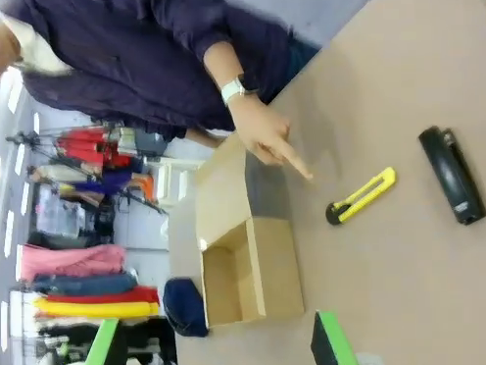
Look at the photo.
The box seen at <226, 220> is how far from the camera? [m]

It's about 0.720 metres away.

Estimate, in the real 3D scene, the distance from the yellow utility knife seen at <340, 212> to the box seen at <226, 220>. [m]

Just about 0.254 metres.

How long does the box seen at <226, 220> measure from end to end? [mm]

About 403 millimetres, I think.

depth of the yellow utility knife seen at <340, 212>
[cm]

Roughly 53.4 centimetres from the viewpoint.

